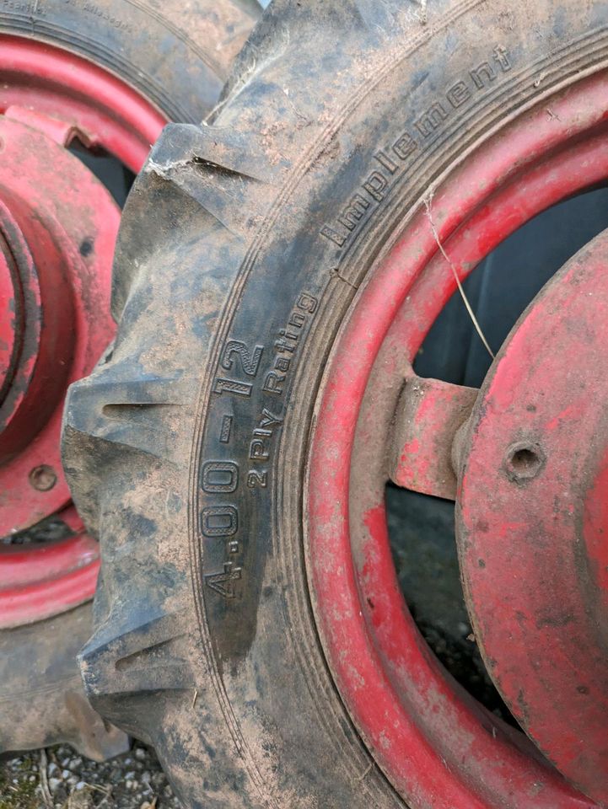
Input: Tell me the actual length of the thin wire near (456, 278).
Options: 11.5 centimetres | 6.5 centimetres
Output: 6.5 centimetres
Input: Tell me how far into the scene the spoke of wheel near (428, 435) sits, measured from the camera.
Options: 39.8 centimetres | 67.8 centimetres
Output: 39.8 centimetres
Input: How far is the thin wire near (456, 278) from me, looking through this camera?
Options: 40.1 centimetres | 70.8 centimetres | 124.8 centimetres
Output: 40.1 centimetres
